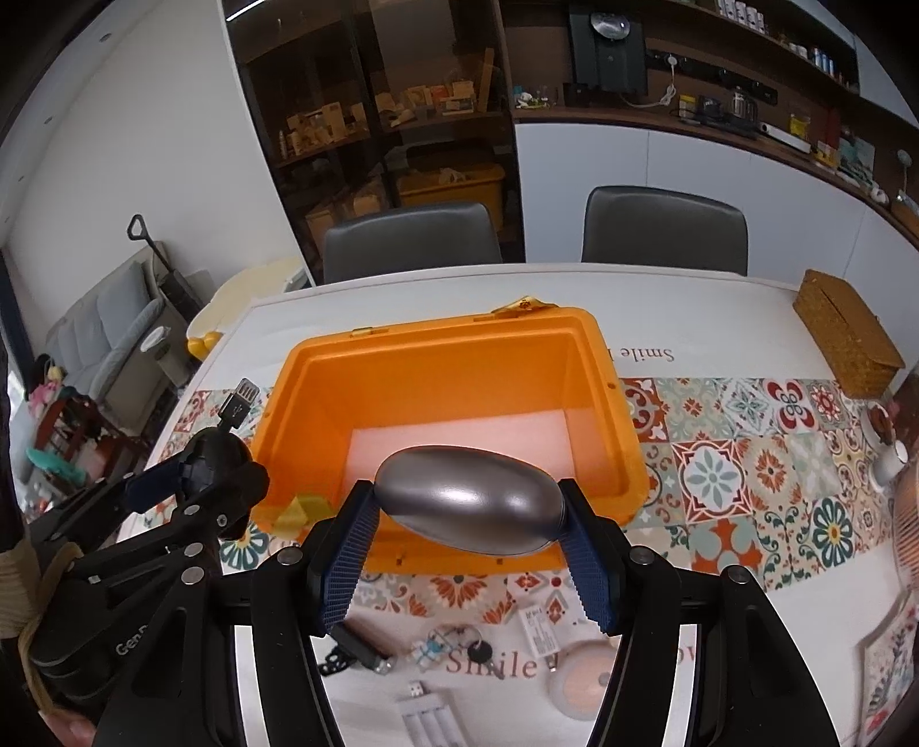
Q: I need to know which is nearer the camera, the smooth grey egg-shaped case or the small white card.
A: the smooth grey egg-shaped case
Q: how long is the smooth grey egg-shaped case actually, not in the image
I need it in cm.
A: approximately 5.5 centimetres
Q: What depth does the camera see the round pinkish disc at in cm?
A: approximately 19.9 centimetres
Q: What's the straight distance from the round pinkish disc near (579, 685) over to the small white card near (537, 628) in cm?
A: approximately 6.4 centimetres
